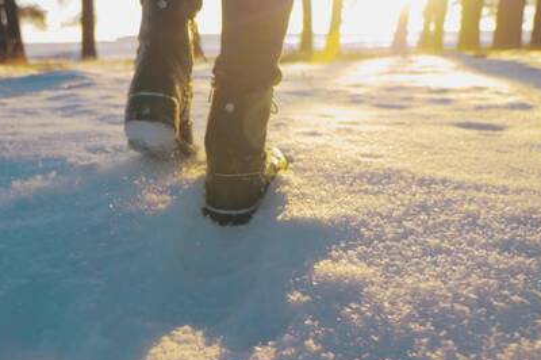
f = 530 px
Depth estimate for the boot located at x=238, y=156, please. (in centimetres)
Seen from the camera, the boot located at x=238, y=156 lies at a depth of 92.3 cm.

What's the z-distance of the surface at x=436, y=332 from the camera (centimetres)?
The camera is separated from the surface at x=436, y=332 by 64.9 cm.

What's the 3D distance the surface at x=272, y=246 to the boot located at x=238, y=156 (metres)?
Taking depth into account, the surface at x=272, y=246 and the boot located at x=238, y=156 are 0.182 m apart.

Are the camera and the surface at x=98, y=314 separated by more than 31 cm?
Yes.

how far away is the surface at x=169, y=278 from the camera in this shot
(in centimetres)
The surface at x=169, y=278 has a depth from the camera of 78.8 cm.

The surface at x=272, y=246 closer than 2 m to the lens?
Yes.

